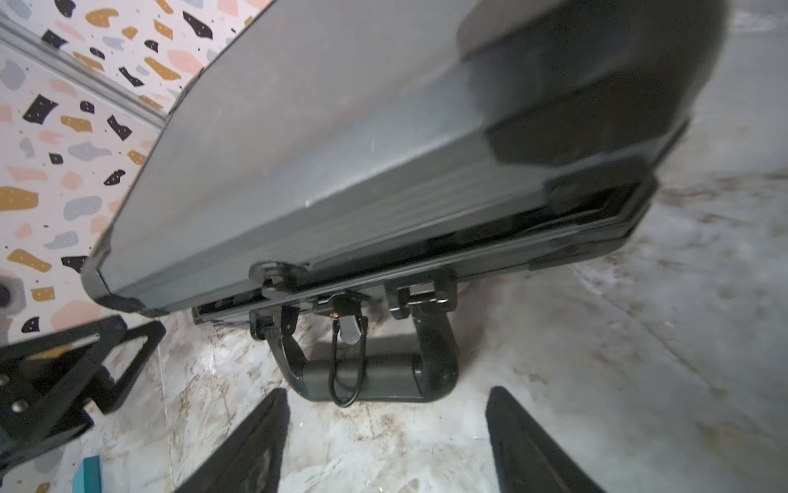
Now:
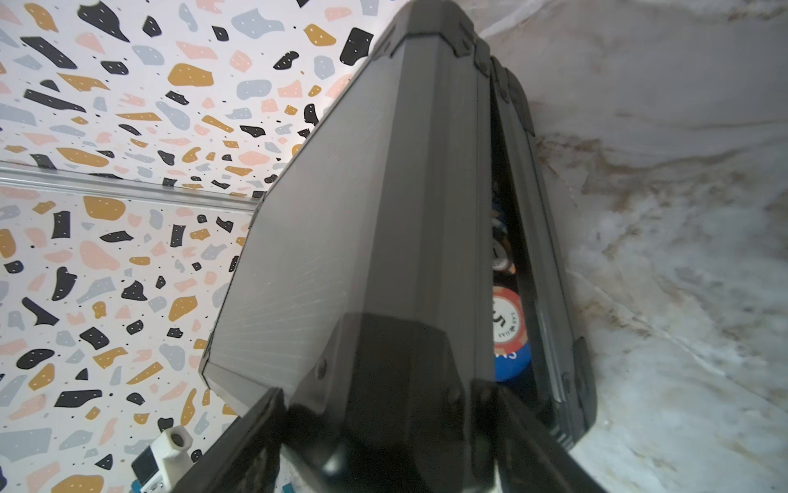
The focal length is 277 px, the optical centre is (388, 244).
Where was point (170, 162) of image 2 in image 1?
[66, 11]
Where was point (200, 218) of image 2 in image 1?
[84, 105]
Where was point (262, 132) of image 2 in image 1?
[209, 34]
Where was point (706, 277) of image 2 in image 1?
hidden
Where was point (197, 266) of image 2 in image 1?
[57, 159]
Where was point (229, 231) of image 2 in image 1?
[123, 138]
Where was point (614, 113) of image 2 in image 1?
hidden
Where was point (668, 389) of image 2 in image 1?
[554, 308]
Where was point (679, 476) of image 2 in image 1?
[546, 388]
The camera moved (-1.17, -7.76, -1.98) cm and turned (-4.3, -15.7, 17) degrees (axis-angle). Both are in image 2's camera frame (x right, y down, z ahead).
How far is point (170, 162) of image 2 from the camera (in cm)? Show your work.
Same point in image 1: (66, 11)
Lens distortion: small, but non-square pixels can throw off triangulation
Depth by eye: about 57.6 cm
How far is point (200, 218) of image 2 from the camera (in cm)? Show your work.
Same point in image 1: (84, 105)
Lens distortion: small, but non-square pixels can throw off triangulation
Depth by eye: about 70.5 cm
